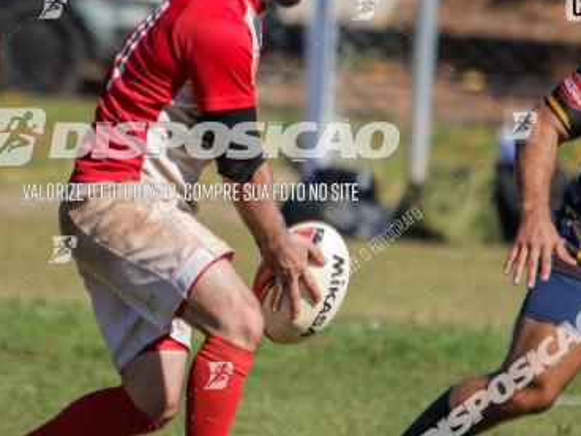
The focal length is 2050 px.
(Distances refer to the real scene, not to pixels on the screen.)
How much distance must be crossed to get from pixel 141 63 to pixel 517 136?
1.51m

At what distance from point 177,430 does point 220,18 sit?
3040 millimetres

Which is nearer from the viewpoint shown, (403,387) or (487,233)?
(403,387)

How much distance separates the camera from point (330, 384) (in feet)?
29.8

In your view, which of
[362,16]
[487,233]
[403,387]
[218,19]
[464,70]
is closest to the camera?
[218,19]

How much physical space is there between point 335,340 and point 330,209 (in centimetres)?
242

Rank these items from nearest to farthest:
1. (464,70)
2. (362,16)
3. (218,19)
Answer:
(218,19)
(362,16)
(464,70)

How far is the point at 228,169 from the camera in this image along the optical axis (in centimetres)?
546

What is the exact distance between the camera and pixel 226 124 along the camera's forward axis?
548 centimetres

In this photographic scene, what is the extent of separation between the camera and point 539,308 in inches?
232

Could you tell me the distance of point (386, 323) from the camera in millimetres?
10583

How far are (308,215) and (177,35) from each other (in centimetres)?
648

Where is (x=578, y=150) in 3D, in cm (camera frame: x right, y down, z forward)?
(191, -45, 1367)

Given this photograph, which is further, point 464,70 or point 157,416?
point 464,70

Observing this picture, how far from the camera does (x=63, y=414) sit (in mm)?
5838

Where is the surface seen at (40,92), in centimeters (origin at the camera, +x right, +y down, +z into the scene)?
(-198, -99, 1613)

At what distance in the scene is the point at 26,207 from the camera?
13864 millimetres

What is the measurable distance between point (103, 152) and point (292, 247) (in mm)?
605

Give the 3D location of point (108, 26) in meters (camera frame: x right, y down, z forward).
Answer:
(-1.57, -1.66, 17.62)

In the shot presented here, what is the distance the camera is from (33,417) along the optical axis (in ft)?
26.4

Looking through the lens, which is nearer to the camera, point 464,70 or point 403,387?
point 403,387

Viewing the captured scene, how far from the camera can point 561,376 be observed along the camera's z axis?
5.82 m

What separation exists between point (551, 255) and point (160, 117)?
1163mm
